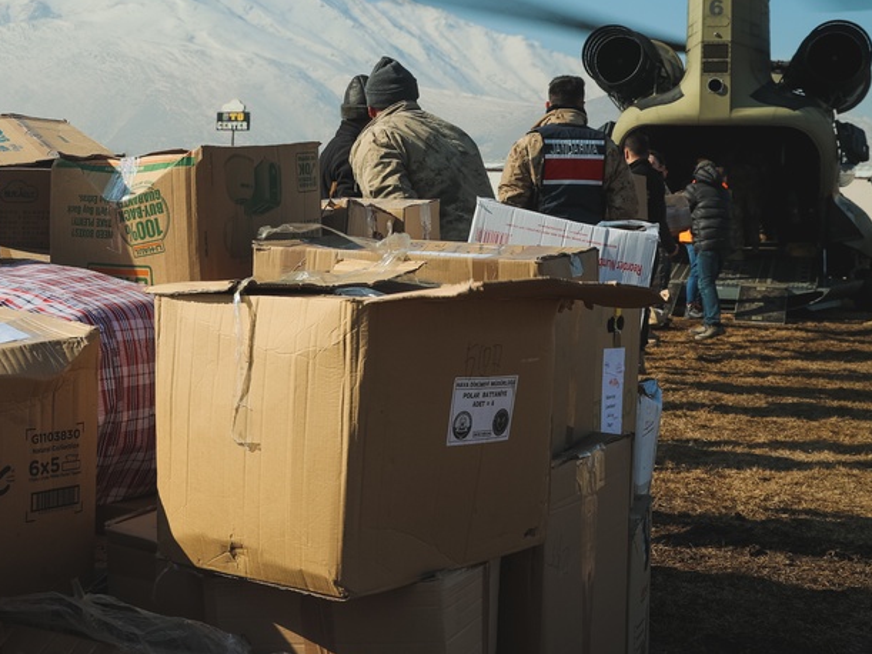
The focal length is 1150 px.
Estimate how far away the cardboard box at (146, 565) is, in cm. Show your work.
Edge pixels: (154, 508), (154, 611)
Actual size ≈ 20.1 cm
Apparent size = 611 − 508 = 103 px
Depth = focal length × actual size ÷ apparent size = 1150 × 20.1 ÷ 103 = 224.4 cm
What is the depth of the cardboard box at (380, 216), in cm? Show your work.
Edge pixels: (320, 217), (439, 221)
Actual size ≈ 39.1 cm
Apparent size = √((439 − 320)² + (221 − 217)²) = 119 px
Depth = focal length × actual size ÷ apparent size = 1150 × 39.1 ÷ 119 = 377.9 cm
